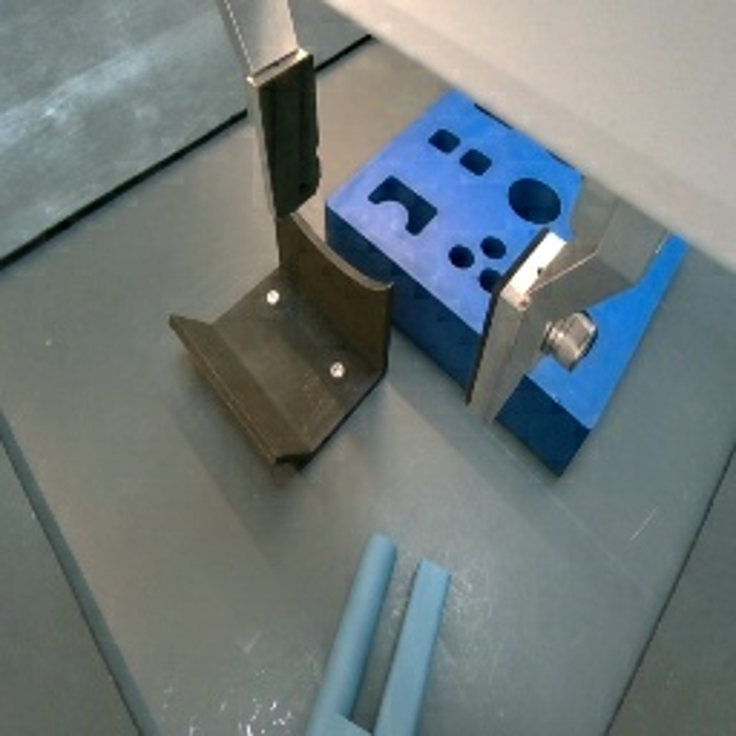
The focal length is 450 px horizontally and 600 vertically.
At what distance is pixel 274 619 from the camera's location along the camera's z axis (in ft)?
0.87

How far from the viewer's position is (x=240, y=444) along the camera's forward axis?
1.039ft

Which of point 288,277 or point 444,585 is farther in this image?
point 288,277

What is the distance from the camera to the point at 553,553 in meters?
0.29

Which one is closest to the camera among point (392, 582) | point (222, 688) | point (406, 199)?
point (222, 688)

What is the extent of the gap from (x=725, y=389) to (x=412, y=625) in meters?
0.29

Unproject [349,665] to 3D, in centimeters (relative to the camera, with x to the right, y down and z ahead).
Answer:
(-0.5, 12.0, 23.9)

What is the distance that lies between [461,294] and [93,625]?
280 millimetres

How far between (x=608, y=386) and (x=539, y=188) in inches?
6.03

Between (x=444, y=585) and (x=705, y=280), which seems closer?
(x=444, y=585)

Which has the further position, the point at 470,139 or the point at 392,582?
the point at 470,139

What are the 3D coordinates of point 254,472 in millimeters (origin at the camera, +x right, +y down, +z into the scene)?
(-72, 54, 307)

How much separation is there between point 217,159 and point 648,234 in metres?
0.45

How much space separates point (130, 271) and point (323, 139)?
219 millimetres

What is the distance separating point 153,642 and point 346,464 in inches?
5.55

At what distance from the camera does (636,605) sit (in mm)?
273

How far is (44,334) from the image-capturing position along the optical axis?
14.03 inches

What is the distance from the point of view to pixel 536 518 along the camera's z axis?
0.30m

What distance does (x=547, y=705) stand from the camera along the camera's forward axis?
9.78 inches

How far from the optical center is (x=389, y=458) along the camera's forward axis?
0.31 metres

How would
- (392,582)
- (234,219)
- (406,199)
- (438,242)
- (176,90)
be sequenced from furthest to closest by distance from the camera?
(176,90) > (234,219) > (406,199) > (438,242) > (392,582)

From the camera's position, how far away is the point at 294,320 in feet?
1.17

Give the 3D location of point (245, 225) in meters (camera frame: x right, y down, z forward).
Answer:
(-0.105, -0.099, 0.415)
